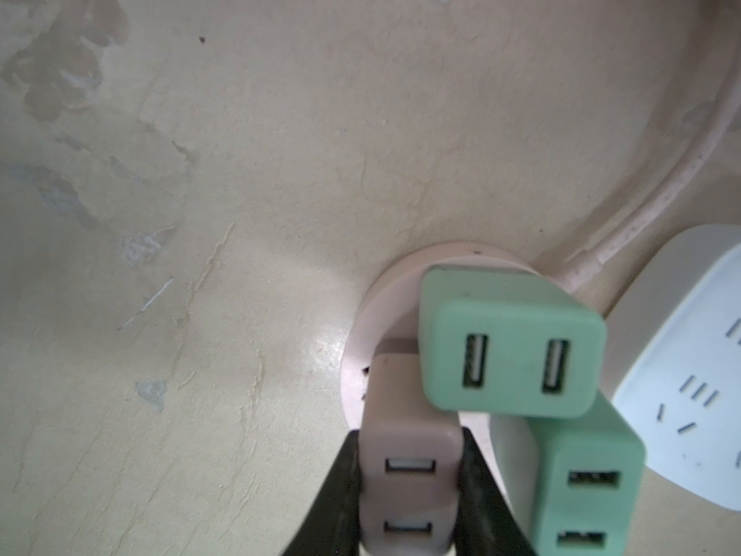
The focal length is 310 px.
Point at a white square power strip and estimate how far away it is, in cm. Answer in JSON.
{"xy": [731, 325], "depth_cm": 11.4}
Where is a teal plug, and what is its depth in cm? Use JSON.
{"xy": [512, 342], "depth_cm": 6.9}
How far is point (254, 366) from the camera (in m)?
0.154
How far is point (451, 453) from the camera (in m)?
0.075
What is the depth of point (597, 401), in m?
0.086
